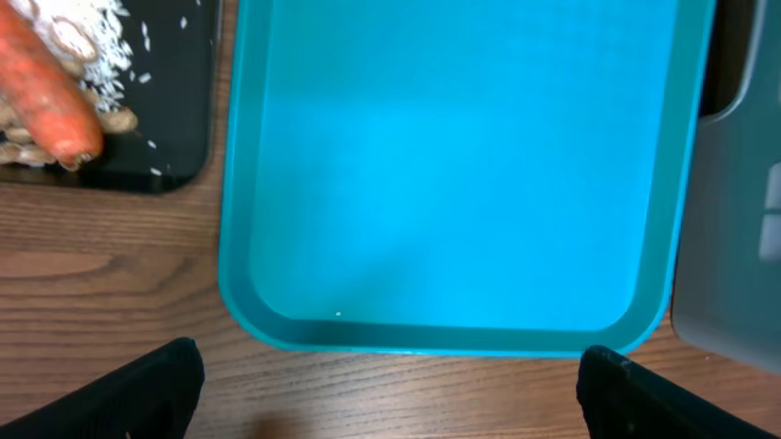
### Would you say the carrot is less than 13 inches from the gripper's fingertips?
Yes

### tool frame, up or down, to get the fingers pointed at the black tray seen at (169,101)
In the gripper frame, the vertical direction toward the black tray seen at (169,101) is up.

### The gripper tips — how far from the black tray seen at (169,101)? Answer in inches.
The gap from the gripper tips to the black tray is around 8.1 inches.

